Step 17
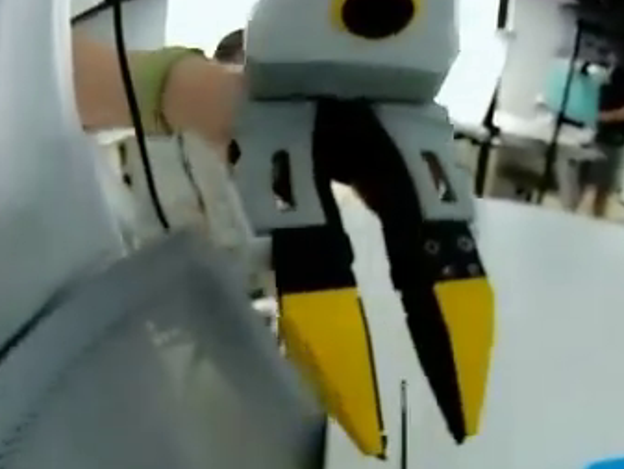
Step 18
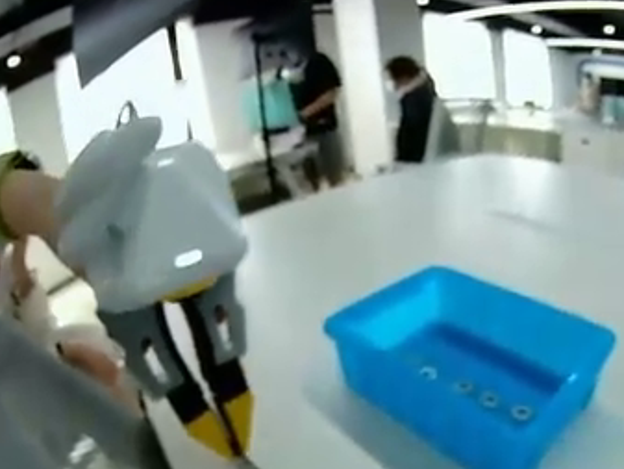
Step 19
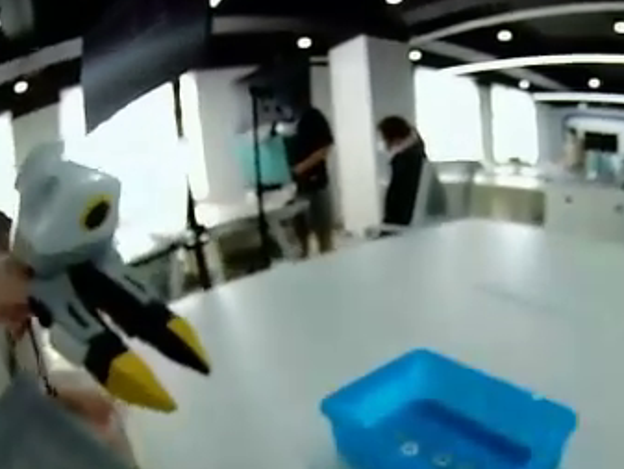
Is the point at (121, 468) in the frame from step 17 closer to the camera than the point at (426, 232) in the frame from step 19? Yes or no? yes
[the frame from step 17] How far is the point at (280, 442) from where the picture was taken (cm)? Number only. 22.3
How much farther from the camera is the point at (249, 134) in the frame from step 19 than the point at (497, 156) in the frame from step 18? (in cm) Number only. 102.7
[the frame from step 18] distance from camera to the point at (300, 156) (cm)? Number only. 244.3
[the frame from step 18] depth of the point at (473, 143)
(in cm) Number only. 192.2
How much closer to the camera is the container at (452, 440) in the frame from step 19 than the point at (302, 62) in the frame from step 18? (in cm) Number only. 175.3
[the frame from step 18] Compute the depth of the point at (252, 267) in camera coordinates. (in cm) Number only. 55.6
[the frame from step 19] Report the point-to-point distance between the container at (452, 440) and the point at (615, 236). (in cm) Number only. 257.2
